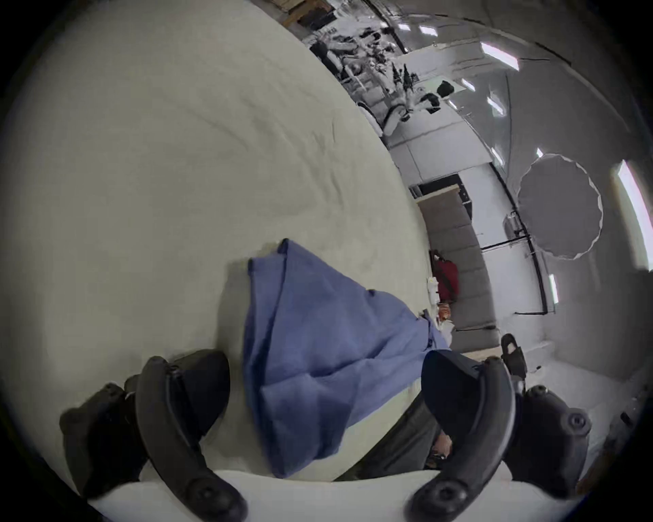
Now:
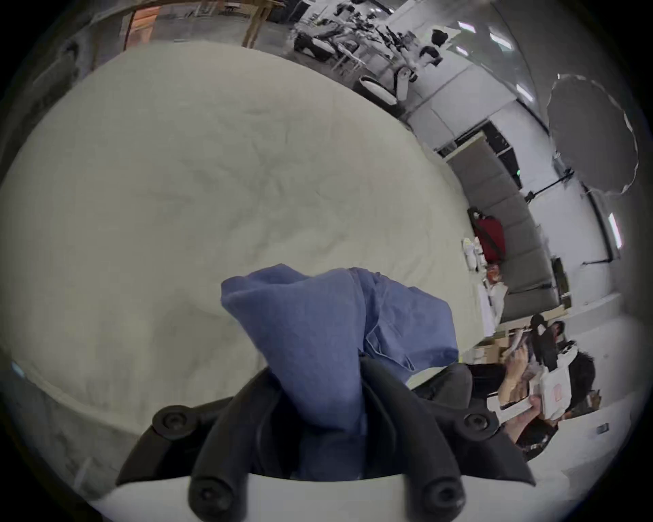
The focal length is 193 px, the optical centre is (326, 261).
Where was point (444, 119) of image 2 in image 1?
[417, 163]
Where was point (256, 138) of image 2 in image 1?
[306, 113]
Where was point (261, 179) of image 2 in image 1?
[311, 157]
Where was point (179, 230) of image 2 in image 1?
[209, 169]
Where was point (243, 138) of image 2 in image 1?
[294, 105]
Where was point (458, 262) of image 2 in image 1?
[424, 295]
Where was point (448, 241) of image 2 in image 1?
[420, 275]
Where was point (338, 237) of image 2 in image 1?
[368, 250]
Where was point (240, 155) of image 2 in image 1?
[292, 120]
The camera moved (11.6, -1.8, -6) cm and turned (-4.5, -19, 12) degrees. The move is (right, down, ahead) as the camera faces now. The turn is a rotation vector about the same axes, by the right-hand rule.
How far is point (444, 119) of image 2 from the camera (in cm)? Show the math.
Match in image 1: (417, 163)
Lens distortion: too large to triangulate
Estimated depth ≈ 197.0 cm
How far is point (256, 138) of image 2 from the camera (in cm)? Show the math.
Match in image 1: (306, 113)
Lens distortion: too large to triangulate
Estimated depth ≈ 27.2 cm
